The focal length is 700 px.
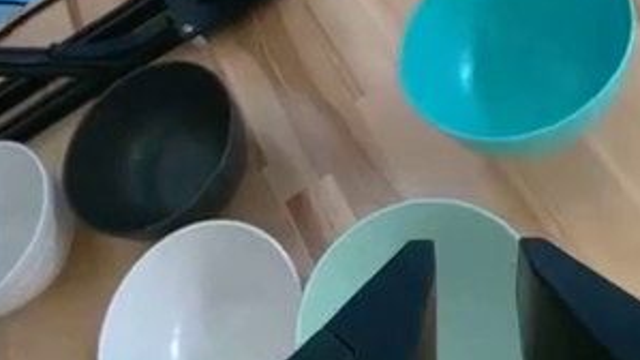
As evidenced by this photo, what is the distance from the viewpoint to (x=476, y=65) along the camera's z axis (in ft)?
1.744

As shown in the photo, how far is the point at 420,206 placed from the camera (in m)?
0.437

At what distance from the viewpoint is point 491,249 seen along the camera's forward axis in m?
0.428

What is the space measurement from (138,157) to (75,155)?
4.8 cm

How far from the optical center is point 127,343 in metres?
0.515

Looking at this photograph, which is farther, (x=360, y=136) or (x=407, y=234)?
(x=360, y=136)

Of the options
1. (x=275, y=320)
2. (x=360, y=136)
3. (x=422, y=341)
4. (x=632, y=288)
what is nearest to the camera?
(x=422, y=341)

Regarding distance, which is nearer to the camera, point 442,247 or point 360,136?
point 442,247

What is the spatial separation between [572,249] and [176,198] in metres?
0.323

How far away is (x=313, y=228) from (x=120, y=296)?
14.8 centimetres

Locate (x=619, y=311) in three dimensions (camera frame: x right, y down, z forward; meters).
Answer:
(0.034, 0.015, 0.075)

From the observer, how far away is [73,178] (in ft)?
1.916

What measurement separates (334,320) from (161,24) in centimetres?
66.4

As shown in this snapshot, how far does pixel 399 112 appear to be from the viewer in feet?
1.884

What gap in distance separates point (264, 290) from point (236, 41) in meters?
0.270

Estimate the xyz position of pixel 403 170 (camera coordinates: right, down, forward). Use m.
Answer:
(0.068, -0.008, 0.550)

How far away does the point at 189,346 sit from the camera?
53.6 centimetres

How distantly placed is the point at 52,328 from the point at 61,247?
0.075 m

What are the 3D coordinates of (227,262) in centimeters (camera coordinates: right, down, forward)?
(-6.4, 5.9, 52.1)

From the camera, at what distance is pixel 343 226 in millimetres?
551

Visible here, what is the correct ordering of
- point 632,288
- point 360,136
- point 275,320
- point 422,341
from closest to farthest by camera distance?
point 422,341 → point 632,288 → point 275,320 → point 360,136

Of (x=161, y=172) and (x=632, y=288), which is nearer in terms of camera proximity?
(x=632, y=288)

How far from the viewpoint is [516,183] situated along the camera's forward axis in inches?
19.94
